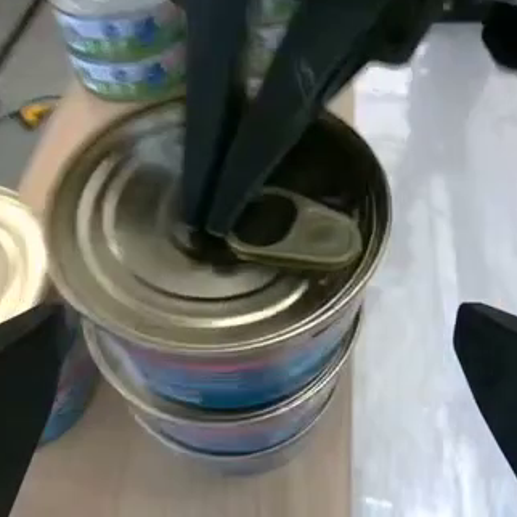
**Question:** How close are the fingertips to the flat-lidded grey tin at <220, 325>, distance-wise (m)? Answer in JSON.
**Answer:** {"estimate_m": 0.009}

